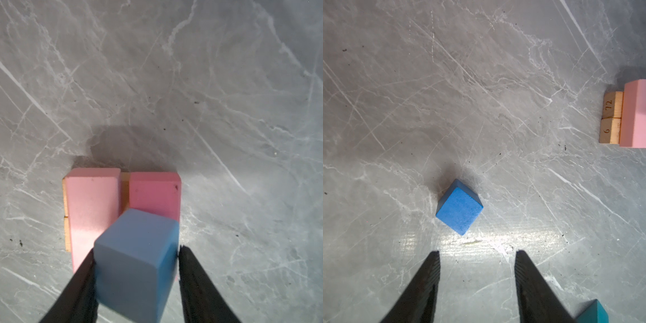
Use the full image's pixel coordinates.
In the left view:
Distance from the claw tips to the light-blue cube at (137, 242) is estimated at 2.0 centimeters.
